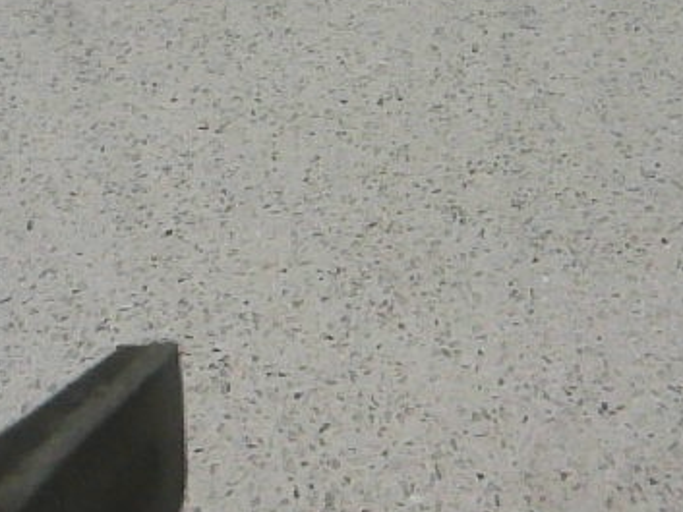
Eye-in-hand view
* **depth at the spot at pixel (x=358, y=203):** 31.8 centimeters
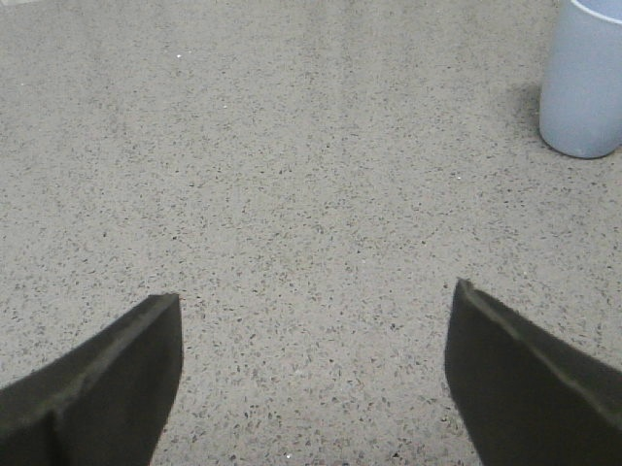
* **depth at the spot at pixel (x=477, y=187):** 32.6 centimeters
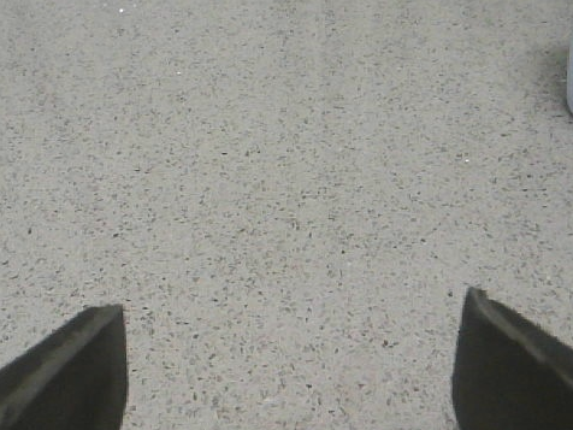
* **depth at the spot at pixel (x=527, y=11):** 42.6 centimeters
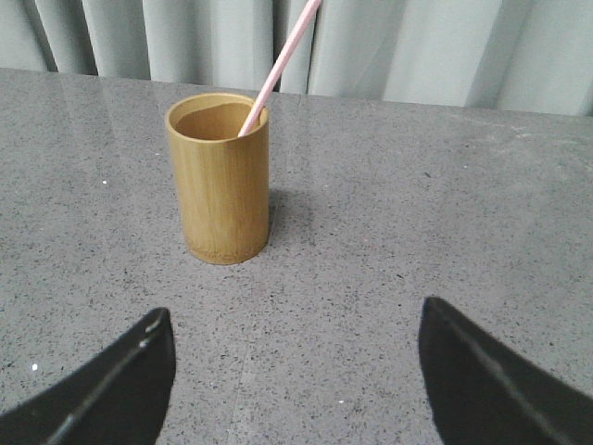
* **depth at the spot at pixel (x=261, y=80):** 69.0 centimeters
